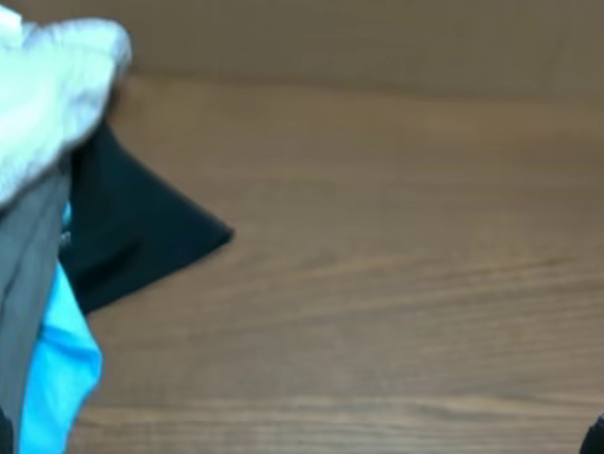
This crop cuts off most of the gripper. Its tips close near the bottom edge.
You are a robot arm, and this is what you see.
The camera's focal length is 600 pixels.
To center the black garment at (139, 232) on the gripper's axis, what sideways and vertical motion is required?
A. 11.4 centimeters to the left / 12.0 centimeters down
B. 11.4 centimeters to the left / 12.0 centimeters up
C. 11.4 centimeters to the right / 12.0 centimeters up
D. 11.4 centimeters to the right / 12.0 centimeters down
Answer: A
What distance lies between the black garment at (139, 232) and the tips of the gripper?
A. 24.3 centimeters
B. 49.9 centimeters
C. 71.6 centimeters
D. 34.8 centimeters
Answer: D
